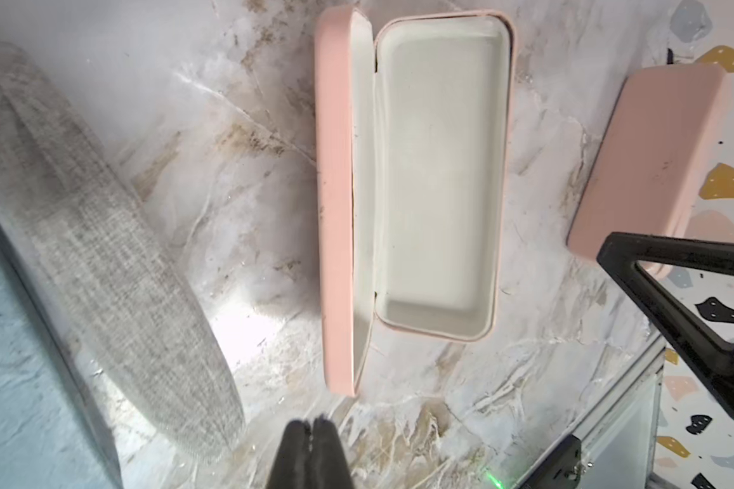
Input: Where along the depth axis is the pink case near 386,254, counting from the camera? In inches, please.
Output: Approximately 10.0 in.
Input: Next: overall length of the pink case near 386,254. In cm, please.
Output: My estimate is 16.1 cm.
